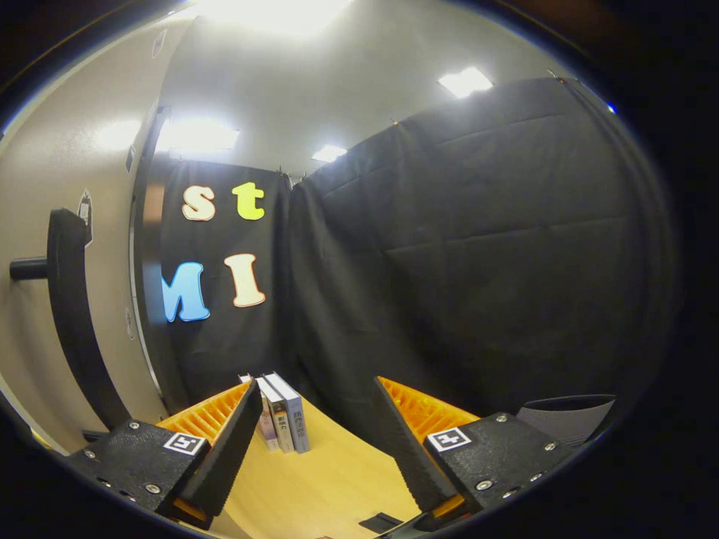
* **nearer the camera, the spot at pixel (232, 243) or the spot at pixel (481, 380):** the spot at pixel (481, 380)
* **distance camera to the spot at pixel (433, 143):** 0.688 metres
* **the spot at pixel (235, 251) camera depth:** 1.141 metres
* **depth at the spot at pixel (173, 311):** 0.876 metres
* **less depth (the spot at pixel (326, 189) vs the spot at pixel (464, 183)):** the spot at pixel (464, 183)
